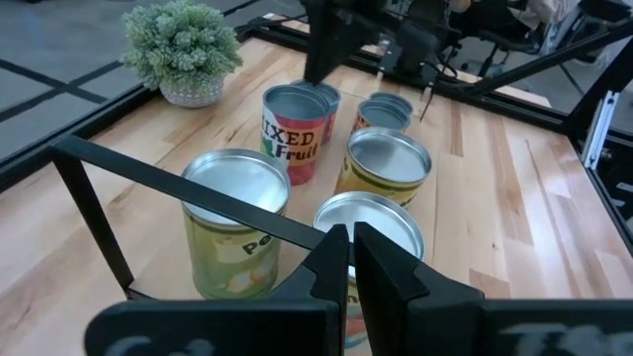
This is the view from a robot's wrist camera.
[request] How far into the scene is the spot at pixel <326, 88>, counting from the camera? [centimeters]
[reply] Estimated at 40.8 cm.
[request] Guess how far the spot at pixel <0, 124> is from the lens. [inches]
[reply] Roughly 64.0 in from the viewpoint.
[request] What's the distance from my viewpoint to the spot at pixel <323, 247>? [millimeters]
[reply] It's 83 mm away.
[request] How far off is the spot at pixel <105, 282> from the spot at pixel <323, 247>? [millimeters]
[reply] Looks like 285 mm.
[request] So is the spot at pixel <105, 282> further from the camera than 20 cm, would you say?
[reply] yes
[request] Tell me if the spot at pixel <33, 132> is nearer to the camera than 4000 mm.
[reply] yes
